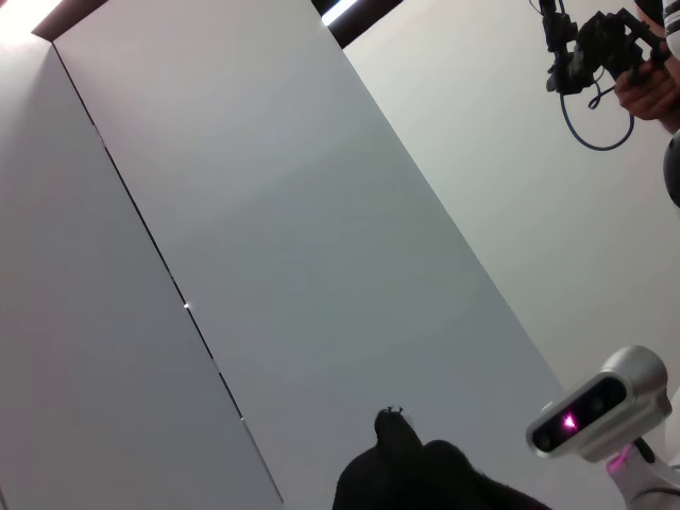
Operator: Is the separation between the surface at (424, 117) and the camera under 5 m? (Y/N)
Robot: Y
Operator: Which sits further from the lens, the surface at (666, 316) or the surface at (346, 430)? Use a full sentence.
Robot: Depth comparison of the surface at (346, 430) and the surface at (666, 316): the farther is the surface at (666, 316).
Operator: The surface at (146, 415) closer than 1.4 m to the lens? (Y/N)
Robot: Y
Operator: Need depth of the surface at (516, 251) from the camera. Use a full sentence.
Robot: In camera coordinates, the surface at (516, 251) has a depth of 2.36 m.
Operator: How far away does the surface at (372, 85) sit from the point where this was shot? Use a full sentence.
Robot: The surface at (372, 85) has a depth from the camera of 2.55 m.
